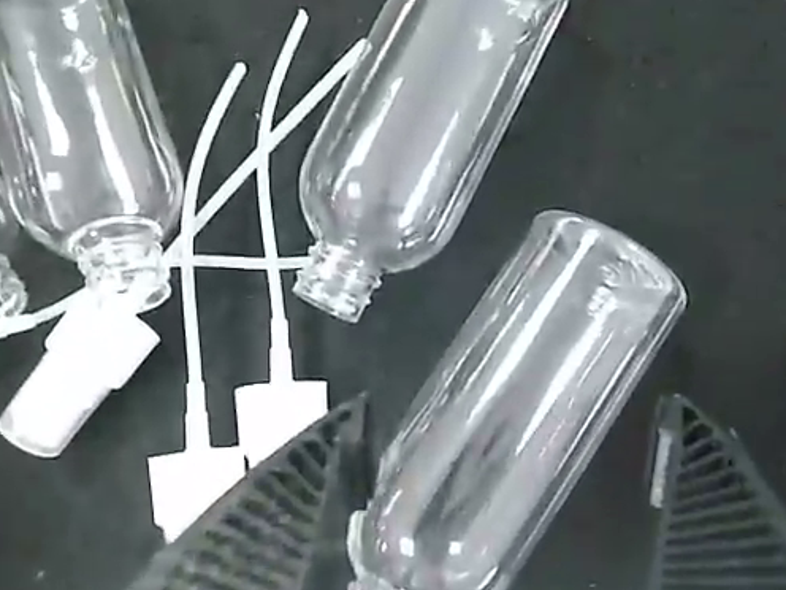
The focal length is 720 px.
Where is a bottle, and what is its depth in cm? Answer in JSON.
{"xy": [412, 127], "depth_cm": 17.5}
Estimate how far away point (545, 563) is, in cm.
17.9
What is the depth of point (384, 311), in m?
0.19
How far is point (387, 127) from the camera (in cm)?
17.5
